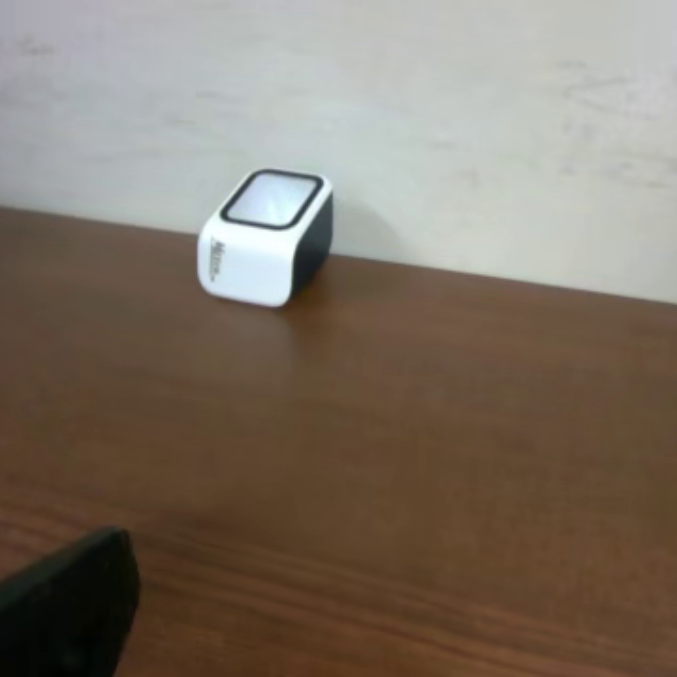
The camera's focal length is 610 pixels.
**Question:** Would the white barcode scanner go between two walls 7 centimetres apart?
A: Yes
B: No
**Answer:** B

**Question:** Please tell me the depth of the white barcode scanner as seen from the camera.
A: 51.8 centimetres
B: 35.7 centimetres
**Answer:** A

